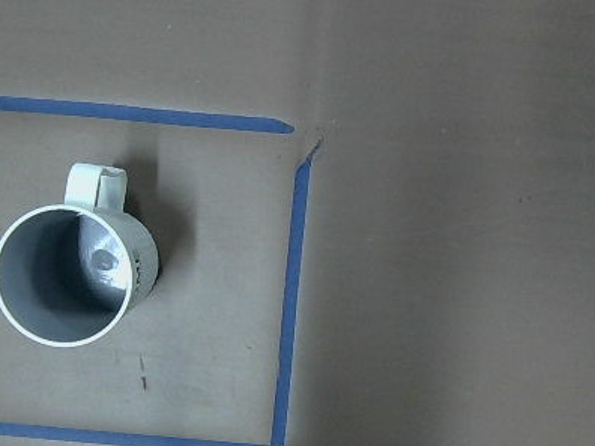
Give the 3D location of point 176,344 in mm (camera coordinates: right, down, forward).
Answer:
(-89, 89, 505)

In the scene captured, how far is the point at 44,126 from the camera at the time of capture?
0.497 metres

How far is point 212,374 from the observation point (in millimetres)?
506

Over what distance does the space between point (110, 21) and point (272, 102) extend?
12.6 centimetres

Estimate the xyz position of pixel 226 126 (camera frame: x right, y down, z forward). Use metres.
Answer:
(-0.050, -0.068, 0.496)

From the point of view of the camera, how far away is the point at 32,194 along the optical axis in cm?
50.0

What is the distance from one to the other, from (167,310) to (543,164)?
0.943ft

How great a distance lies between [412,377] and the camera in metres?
0.506

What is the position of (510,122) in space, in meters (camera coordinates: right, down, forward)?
(0.149, -0.070, 0.496)

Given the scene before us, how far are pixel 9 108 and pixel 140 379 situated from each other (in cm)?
21.5

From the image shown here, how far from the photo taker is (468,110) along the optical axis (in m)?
0.495

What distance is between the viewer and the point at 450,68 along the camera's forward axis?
19.43 inches

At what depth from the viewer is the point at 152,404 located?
1.665 feet

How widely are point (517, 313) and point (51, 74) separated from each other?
37.3 centimetres

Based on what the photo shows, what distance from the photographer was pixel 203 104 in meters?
0.495

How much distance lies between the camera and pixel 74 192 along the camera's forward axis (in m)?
0.431

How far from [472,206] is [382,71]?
0.114 m

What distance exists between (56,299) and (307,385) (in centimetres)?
18.9
